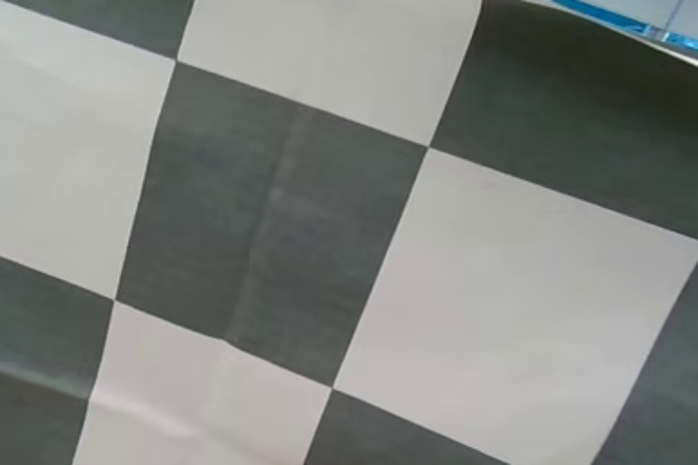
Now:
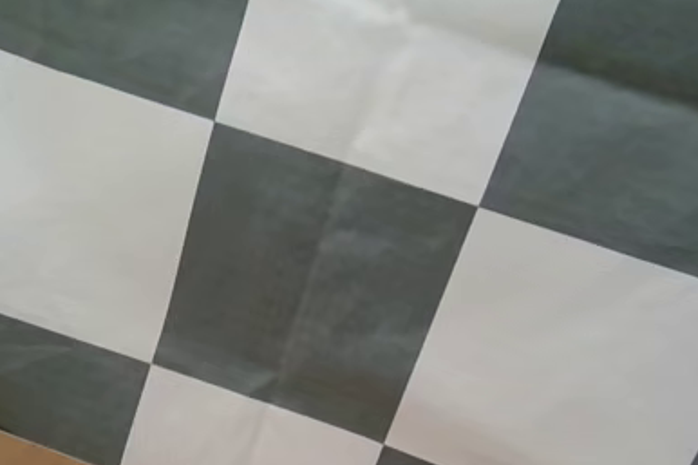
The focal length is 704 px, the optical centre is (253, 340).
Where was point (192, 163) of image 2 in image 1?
out of view
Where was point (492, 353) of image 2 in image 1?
out of view
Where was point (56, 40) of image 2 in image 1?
out of view
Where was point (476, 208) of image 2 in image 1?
out of view
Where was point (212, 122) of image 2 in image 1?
out of view
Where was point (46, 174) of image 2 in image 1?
out of view
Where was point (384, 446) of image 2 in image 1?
out of view
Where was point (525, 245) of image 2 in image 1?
out of view
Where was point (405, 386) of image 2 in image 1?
out of view
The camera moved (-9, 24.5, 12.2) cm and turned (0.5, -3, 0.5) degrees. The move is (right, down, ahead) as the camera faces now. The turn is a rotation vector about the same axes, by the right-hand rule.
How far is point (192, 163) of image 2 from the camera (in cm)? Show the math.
Same point in image 1: out of view, so can't triangulate
Depth by eye ≈ 41.4 cm
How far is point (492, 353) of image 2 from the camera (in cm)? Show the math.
Same point in image 1: out of view, so can't triangulate
Depth by eye ≈ 40.2 cm
